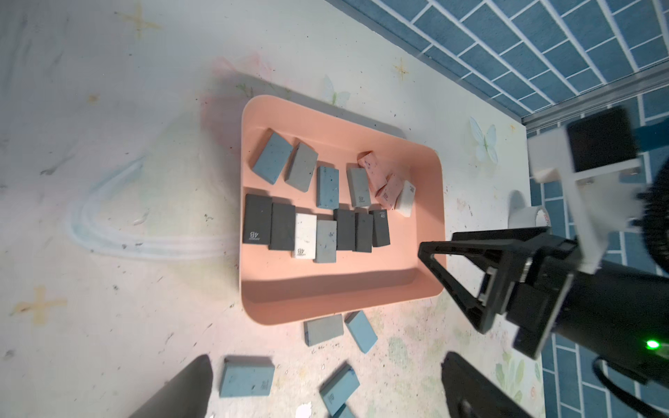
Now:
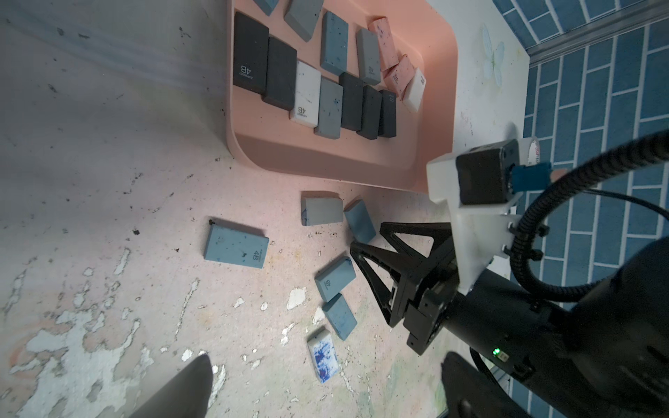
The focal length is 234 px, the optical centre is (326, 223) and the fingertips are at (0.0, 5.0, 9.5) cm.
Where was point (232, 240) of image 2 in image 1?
[242, 376]
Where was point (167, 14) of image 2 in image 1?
[196, 208]
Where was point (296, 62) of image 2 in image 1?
[295, 215]
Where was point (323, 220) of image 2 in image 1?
[325, 338]
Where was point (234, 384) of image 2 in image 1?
out of view
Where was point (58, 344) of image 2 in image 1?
out of view
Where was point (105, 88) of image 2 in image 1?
[150, 275]
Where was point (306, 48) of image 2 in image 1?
[304, 197]
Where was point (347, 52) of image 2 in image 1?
[339, 190]
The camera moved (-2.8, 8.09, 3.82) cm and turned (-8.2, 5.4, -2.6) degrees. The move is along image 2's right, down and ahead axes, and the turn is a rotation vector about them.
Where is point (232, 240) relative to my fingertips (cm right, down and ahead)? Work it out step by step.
Same point in image 1: (242, 376)
Lens distortion: small, but non-square pixels can throw off triangulation
Depth ≈ 17.7 cm
Right of the camera = (x − centre x) × depth ÷ focal length = (232 − 326) × 17.7 ÷ 234 = -7.1 cm
Down from the camera = (y − centre y) × depth ÷ focal length = (240 − 223) × 17.7 ÷ 234 = 1.3 cm
Offset = (right, down, depth) − fingertips = (-7.1, 1.3, 17.7) − (0.0, 5.0, 9.5) = (-7.1, -3.7, 8.2) cm
Between the fingers? no
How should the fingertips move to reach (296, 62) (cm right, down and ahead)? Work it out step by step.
Same point in image 1: (295, 215)
Lens distortion: small, but non-square pixels can throw off triangulation
Depth ≈ 19.3 cm
Right of the camera ≈ -2.5 cm
Down from the camera ≈ -12.5 cm
Offset = (right, down, depth) − fingertips = (-2.5, -12.5, 19.3) − (0.0, 5.0, 9.5) = (-2.5, -17.5, 9.8) cm
Between the fingers? no
